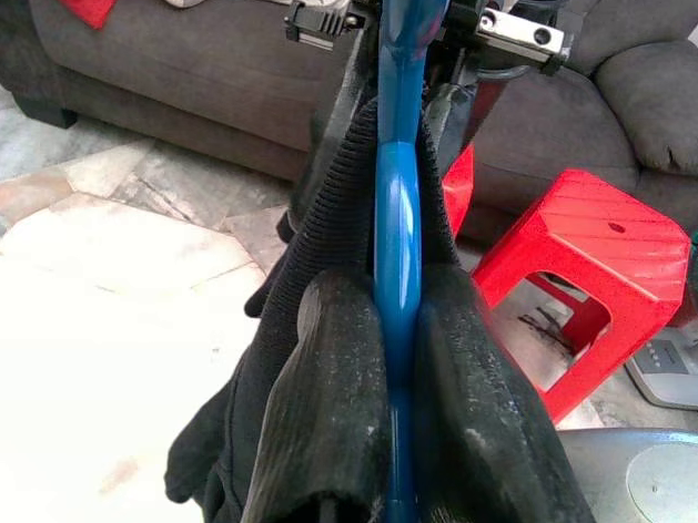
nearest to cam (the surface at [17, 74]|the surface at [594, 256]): surface at [594, 256]
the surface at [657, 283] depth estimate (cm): 72
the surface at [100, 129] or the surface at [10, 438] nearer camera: surface at [10, 438]
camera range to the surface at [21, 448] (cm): 74
